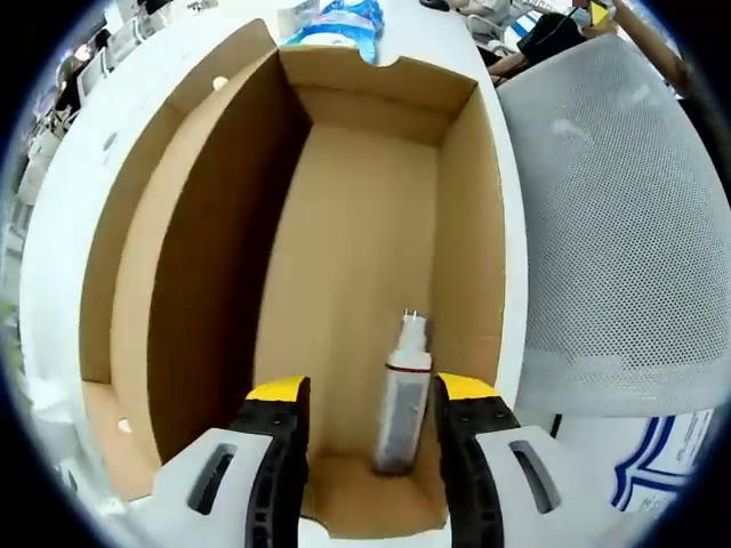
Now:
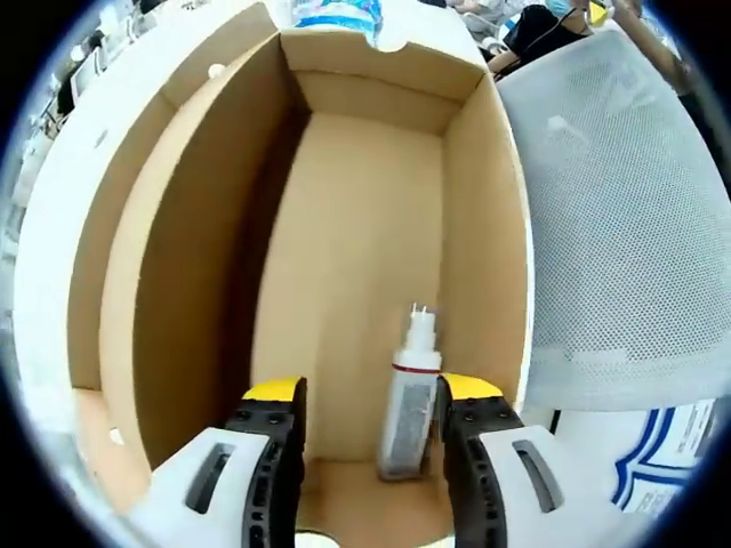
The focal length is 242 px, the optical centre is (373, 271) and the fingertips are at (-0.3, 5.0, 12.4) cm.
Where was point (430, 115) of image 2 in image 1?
[425, 127]
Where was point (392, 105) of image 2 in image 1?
[388, 117]
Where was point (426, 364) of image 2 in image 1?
[418, 365]
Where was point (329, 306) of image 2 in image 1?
[327, 309]
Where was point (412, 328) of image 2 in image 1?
[404, 330]
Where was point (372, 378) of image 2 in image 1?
[368, 377]
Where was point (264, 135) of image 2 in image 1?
[267, 145]
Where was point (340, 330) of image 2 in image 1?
[338, 331]
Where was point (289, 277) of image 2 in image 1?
[291, 281]
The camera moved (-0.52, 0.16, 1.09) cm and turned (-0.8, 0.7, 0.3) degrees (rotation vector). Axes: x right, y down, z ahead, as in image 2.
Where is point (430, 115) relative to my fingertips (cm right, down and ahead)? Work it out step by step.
In image 1: (425, 127)
Lens distortion: too large to triangulate
Depth by eye ≈ 17.4 cm
Right of the camera ≈ 4.9 cm
Down from the camera ≈ -13.5 cm
Offset = (right, down, depth) - fingertips = (4.9, -13.5, 17.4) - (-0.3, 5.0, 12.4) = (5.2, -18.5, 5.0) cm
Between the fingers? no
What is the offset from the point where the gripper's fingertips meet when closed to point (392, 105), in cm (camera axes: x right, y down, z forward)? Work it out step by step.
In image 1: (388, 117)
Lens distortion: too large to triangulate
Depth by eye ≈ 16.8 cm
Right of the camera ≈ 1.5 cm
Down from the camera ≈ -13.9 cm
Offset = (right, down, depth) - fingertips = (1.5, -13.9, 16.8) - (-0.3, 5.0, 12.4) = (1.8, -18.9, 4.4) cm
Between the fingers? no
